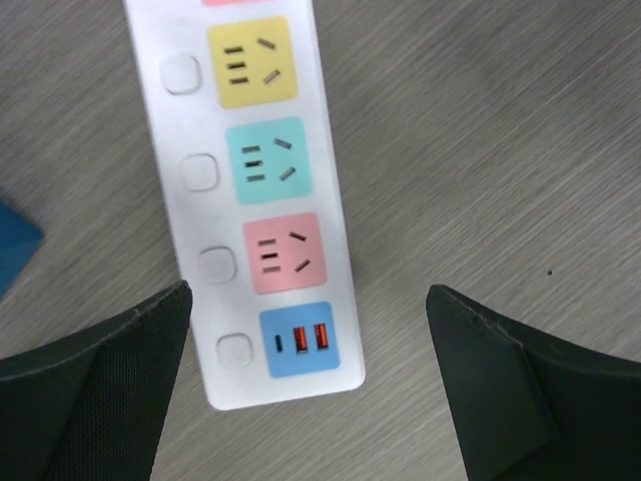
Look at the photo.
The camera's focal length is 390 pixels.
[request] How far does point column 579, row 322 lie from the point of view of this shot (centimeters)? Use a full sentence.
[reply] Point column 579, row 322 appears at a camera distance of 22.1 cm.
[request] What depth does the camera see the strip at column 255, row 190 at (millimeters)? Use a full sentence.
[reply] The distance from the camera to the strip at column 255, row 190 is 174 mm.
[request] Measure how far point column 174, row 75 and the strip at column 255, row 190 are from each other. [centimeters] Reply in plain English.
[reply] Straight-line distance, point column 174, row 75 to the strip at column 255, row 190: 5.9 cm.
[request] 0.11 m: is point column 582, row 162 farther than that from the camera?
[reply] Yes.
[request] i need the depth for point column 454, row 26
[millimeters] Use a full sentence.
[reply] Relative to the camera, point column 454, row 26 sits at a depth of 195 mm.
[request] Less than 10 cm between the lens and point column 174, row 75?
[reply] No.
